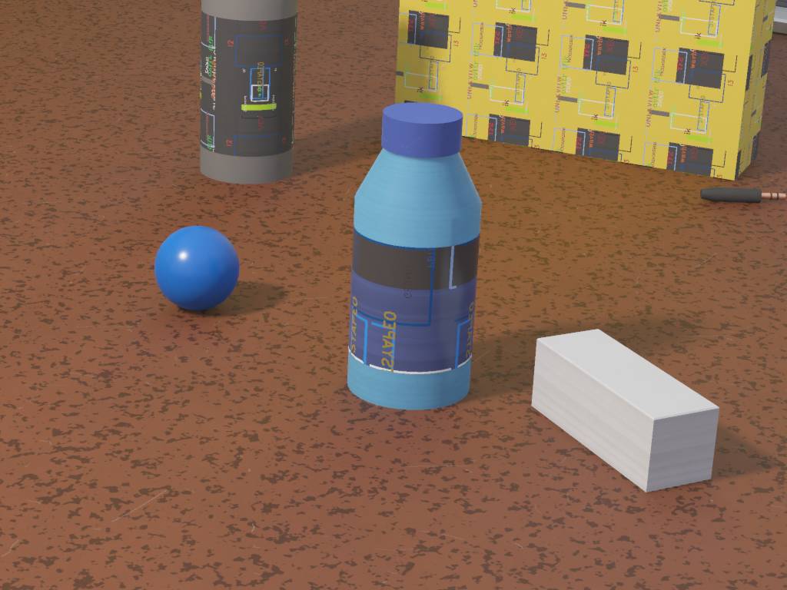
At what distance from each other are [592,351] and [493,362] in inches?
2.73

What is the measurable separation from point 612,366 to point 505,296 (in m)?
0.15

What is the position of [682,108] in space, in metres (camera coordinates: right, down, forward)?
(0.159, -0.103, 0.988)

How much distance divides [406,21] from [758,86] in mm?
204

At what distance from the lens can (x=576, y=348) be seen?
0.68 meters

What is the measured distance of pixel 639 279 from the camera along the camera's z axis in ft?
2.74

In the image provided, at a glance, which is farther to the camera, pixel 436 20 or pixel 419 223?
pixel 436 20

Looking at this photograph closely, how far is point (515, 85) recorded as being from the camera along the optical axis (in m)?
1.02

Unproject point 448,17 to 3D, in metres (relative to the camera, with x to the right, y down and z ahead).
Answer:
(0.031, -0.159, 1.028)

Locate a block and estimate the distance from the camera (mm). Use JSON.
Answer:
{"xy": [625, 409], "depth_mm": 635}

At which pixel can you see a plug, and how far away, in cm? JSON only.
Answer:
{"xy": [738, 194], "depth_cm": 94.9}

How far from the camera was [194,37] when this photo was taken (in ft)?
4.12

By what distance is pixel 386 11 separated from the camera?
1.37m

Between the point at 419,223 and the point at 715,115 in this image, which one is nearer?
the point at 419,223

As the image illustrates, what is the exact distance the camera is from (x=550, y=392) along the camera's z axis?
680 mm

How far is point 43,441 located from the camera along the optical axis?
0.65 meters

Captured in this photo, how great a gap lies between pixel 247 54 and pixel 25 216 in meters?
0.14

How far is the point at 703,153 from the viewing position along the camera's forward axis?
99.1 centimetres

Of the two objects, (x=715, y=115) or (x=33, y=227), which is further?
(x=715, y=115)
